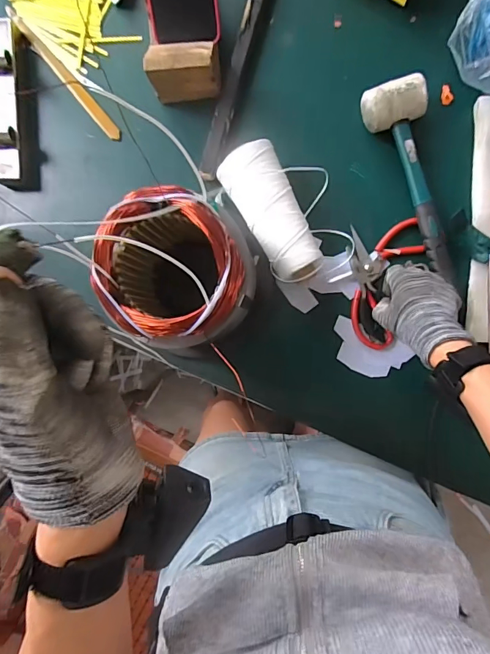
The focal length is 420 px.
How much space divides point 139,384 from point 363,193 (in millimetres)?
948

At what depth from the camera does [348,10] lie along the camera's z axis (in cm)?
55.7

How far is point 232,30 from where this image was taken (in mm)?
583

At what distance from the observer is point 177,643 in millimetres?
269

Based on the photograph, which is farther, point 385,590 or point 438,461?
point 438,461

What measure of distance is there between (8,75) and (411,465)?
2.395 feet

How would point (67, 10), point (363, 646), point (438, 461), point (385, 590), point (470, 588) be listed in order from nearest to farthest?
point (363, 646)
point (385, 590)
point (470, 588)
point (438, 461)
point (67, 10)

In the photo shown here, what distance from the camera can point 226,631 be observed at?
25.7cm

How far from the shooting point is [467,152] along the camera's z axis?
20.90 inches

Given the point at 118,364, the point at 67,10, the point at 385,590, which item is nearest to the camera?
the point at 385,590

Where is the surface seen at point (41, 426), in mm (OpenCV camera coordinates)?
(-78, 39, 165)

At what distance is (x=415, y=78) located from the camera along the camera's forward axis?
0.503m

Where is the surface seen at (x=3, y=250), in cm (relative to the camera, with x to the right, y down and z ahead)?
(-9.1, -2.8, 16.8)

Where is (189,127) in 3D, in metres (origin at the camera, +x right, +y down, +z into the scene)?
(-0.073, -0.270, 0.604)

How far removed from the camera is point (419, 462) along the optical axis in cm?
54.0

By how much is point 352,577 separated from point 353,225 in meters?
0.421

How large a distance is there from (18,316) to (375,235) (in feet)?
1.548

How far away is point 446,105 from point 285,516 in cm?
52.8

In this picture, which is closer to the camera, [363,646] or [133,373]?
[363,646]

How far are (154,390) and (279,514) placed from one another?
948 mm

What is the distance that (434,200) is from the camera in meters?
0.521

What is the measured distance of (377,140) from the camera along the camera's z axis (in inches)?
21.77

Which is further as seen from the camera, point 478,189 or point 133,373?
point 133,373
